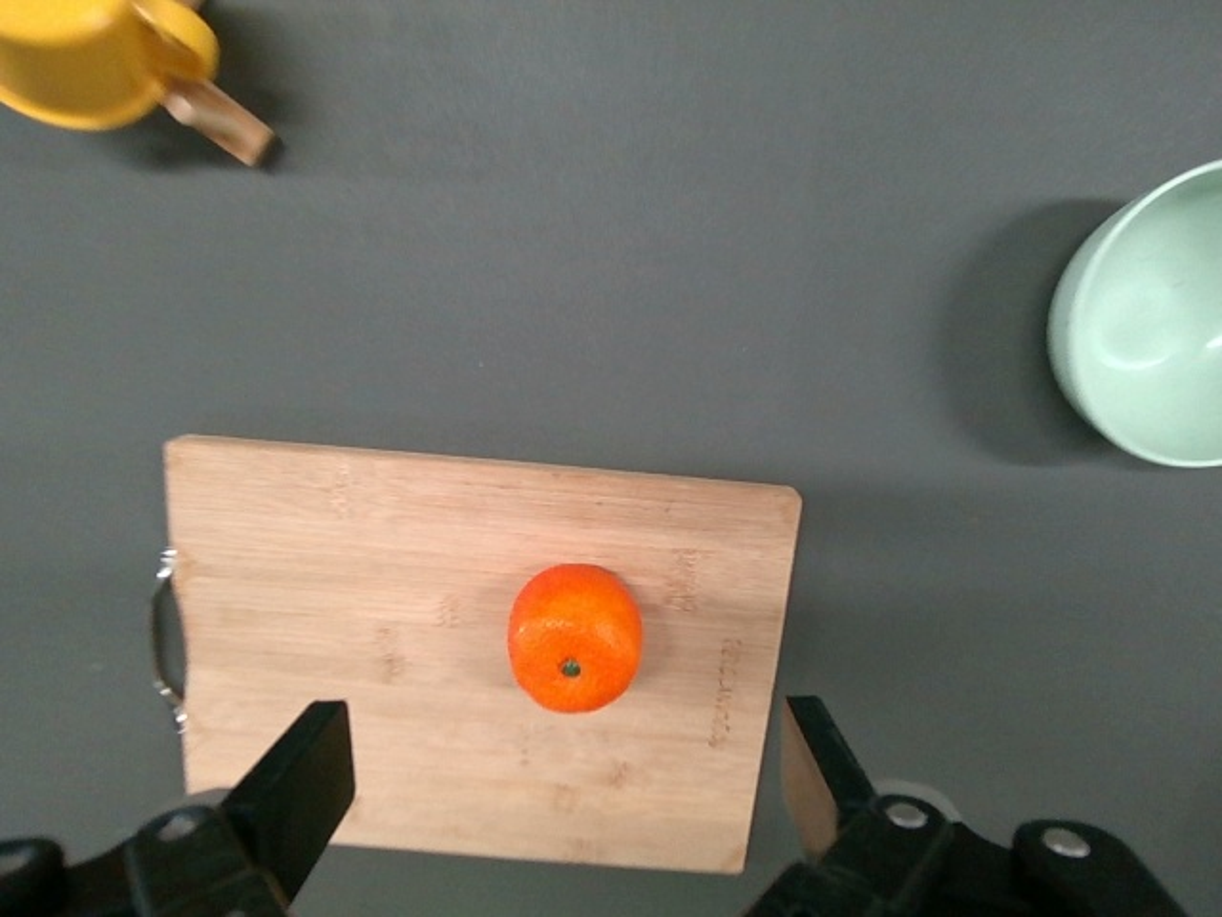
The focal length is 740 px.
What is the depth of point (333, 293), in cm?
37.4
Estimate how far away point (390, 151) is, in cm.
35.8
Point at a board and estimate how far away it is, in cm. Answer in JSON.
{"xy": [346, 595], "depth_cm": 40.1}
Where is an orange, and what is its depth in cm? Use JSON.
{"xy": [575, 637], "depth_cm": 34.9}
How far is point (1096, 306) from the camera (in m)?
0.367
